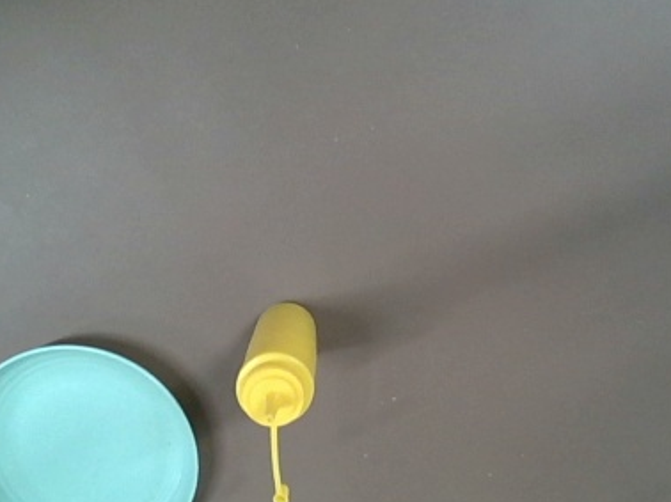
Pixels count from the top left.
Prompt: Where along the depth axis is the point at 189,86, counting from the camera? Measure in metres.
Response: about 0.525 m

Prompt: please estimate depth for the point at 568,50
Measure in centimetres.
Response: about 52.3 cm

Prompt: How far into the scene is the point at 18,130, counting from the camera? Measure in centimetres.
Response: about 52.9 cm

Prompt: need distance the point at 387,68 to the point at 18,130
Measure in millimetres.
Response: about 287 mm

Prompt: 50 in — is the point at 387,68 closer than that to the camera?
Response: yep

